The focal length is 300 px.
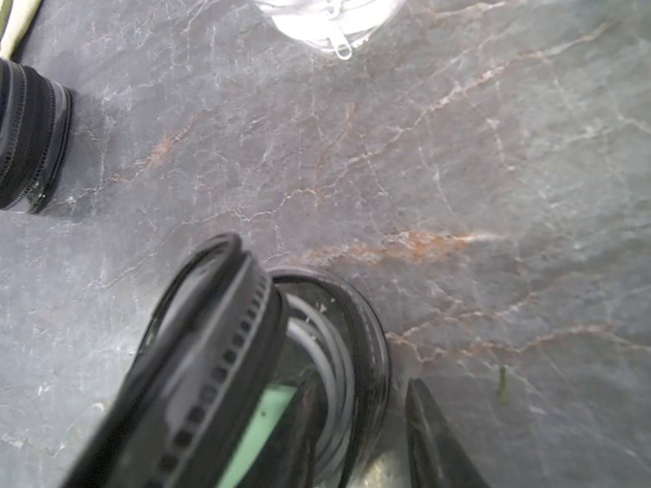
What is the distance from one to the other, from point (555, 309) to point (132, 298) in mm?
207

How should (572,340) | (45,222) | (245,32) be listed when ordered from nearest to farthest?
(572,340) < (245,32) < (45,222)

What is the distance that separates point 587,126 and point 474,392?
3.35 inches

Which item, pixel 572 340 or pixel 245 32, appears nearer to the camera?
pixel 572 340

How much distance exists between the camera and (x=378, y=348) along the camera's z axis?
0.345ft

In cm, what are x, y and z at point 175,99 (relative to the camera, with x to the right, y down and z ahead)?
(-8.9, -8.2, 18.7)

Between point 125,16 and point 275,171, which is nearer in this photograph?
point 275,171

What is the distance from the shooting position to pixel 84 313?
0.209 metres

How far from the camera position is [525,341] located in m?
0.085

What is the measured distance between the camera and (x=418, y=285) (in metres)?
0.103

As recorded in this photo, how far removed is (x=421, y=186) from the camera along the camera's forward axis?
0.106 meters

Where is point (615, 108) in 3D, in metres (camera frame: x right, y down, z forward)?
(0.087, -0.038, 0.078)

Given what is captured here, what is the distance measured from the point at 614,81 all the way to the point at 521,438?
104 mm

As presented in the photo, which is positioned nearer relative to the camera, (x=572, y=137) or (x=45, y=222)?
(x=572, y=137)

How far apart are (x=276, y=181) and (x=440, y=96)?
0.257 ft

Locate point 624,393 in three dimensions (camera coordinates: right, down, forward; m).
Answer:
(0.081, 0.038, 0.072)

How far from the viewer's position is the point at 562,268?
0.081 meters

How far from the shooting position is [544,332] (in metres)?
0.083

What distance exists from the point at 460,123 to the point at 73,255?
0.258 metres

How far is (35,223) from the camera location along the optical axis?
260 millimetres

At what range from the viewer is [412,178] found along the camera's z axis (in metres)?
0.107

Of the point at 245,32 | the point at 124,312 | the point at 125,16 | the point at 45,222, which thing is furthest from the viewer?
the point at 45,222

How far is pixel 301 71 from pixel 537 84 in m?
0.100
